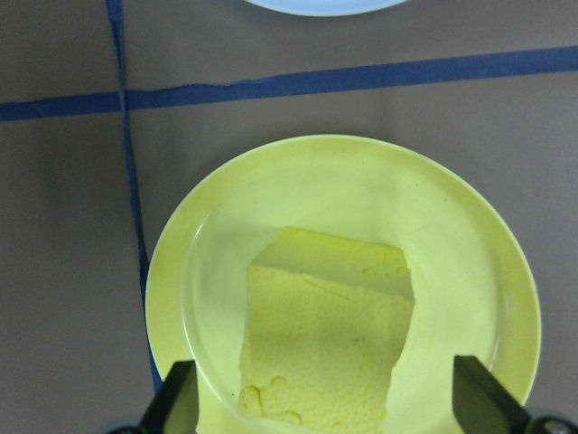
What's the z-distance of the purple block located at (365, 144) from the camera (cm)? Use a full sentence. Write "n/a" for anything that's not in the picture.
n/a

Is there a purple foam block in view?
No.

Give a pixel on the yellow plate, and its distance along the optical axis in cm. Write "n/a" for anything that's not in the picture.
(362, 171), 19.7 cm

